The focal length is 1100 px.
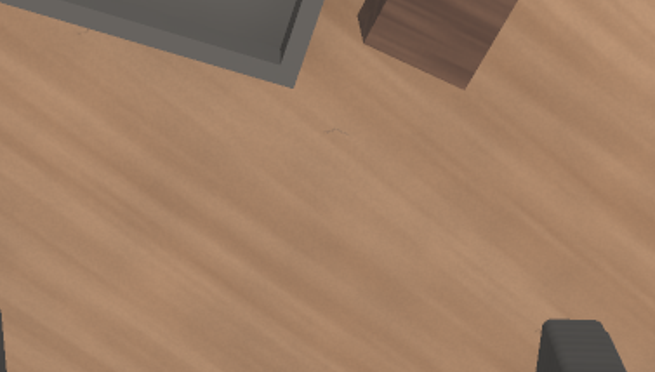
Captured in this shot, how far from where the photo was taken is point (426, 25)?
0.726 feet

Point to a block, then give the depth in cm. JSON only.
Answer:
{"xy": [436, 6], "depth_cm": 21.9}

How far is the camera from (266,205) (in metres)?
0.259

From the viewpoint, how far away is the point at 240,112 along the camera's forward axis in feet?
0.812

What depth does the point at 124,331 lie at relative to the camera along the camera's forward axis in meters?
0.272

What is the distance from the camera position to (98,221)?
25.8 cm

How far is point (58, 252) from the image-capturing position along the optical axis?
0.859 feet

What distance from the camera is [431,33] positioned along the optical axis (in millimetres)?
222
